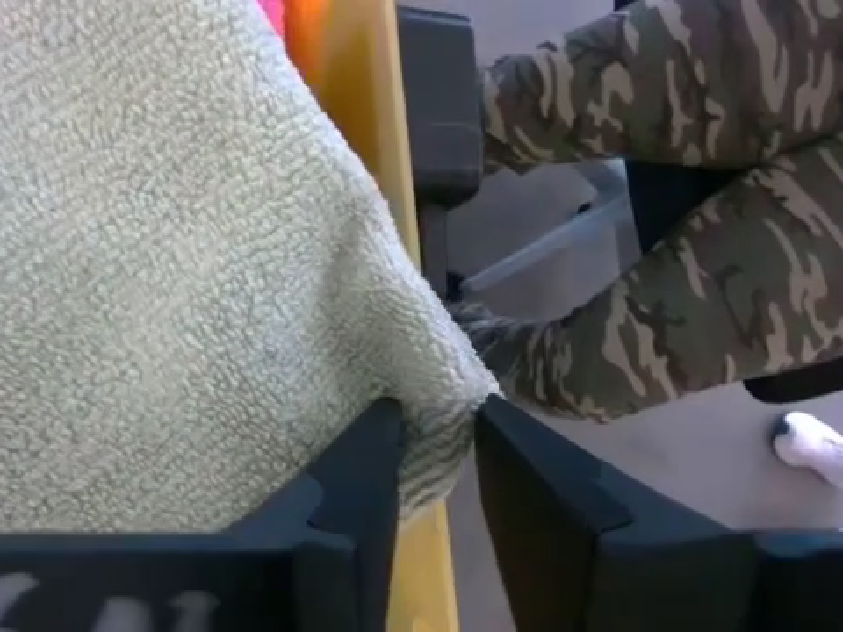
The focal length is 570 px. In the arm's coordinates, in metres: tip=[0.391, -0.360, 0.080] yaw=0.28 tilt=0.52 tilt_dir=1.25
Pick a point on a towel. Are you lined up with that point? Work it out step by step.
Towel: pixel (123, 299)
Where the gripper would land: (433, 420)
Offset right in the picture ~ -0.057 m
Offset up in the picture ~ 0.023 m
Picture right, in the arm's axes = (cos(yaw), sin(yaw)) = (cos(0.28), sin(0.28)) = (0.961, 0.276)
Picture up, in the arm's axes = (-sin(yaw), cos(yaw)) = (-0.276, 0.961)
Move = offset right * picture right + offset up * picture up = -0.057 * (0.961, 0.276) + 0.023 * (-0.276, 0.961) = (-0.061, 0.006) m
Target = tip + move = (0.391, -0.360) + (-0.061, 0.006) = (0.330, -0.354) m
Length of the move = sqrt((-0.061)**2 + 0.006**2) = 0.061 m
Lined up (within 0.02 m)? 0.061 >= 0.02, so no
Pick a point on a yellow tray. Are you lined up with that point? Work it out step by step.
Yellow tray: pixel (343, 34)
Where the gripper would land: (433, 420)
Offset right in the picture ~ -0.012 m
Offset up in the picture ~ 0.089 m
Picture right, in the arm's axes = (cos(yaw), sin(yaw)) = (cos(0.28), sin(0.28)) = (0.961, 0.276)
Picture up, in the arm's axes = (-sin(yaw), cos(yaw)) = (-0.276, 0.961)
Move = offset right * picture right + offset up * picture up = -0.012 * (0.961, 0.276) + 0.089 * (-0.276, 0.961) = (-0.036, 0.082) m
Target = tip + move = (0.391, -0.360) + (-0.036, 0.082) = (0.355, -0.278) m
Length of the move = sqrt((-0.036)**2 + 0.082**2) = 0.090 m
Lined up (within 0.02 m)? 0.090 >= 0.02, so no
